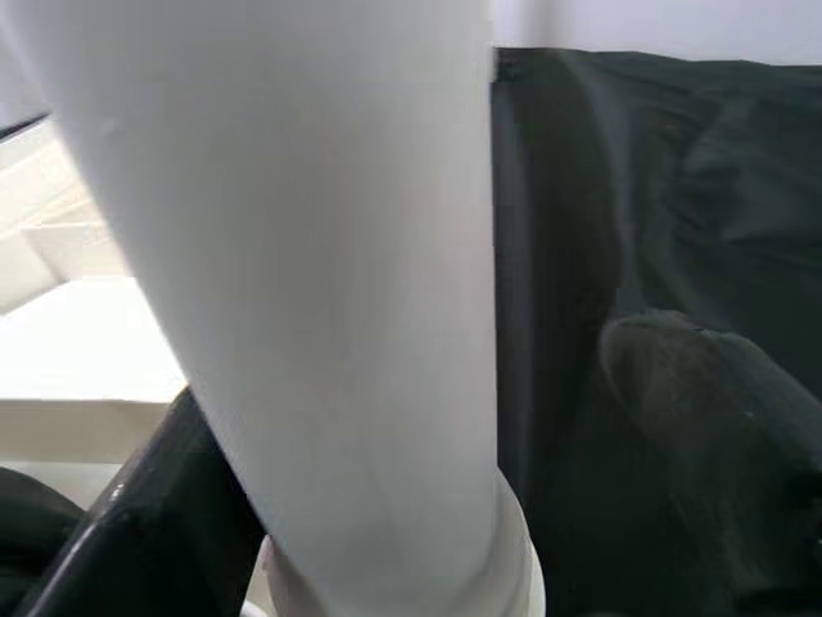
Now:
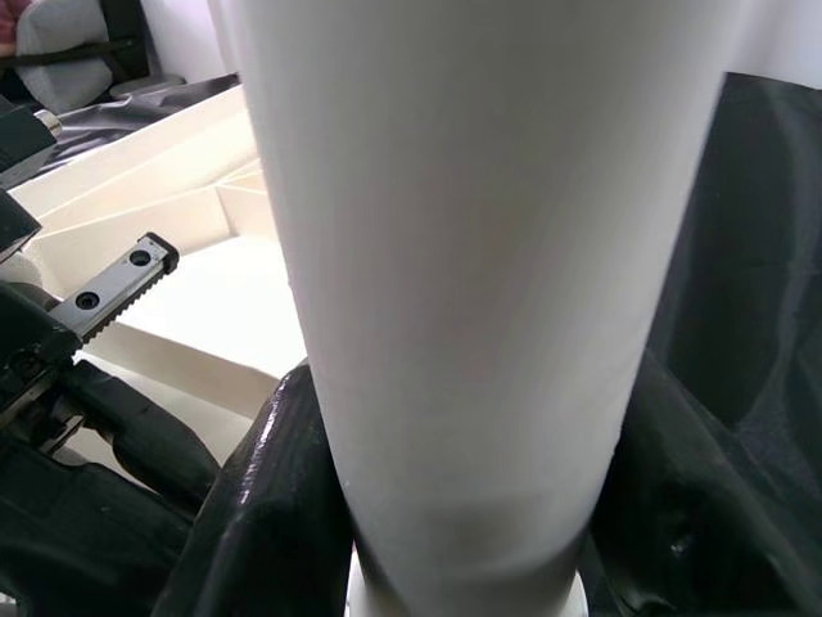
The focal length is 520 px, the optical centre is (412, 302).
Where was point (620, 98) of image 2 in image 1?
out of view
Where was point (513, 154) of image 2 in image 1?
out of view
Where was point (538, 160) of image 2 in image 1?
out of view
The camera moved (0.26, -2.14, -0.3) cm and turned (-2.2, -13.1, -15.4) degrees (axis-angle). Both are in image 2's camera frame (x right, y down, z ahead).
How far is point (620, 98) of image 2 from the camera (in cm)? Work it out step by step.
Same point in image 1: out of view, so can't triangulate
Depth by eye ≈ 4.0 cm
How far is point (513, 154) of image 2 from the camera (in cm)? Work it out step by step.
Same point in image 1: out of view, so can't triangulate
Depth by eye ≈ 4.2 cm
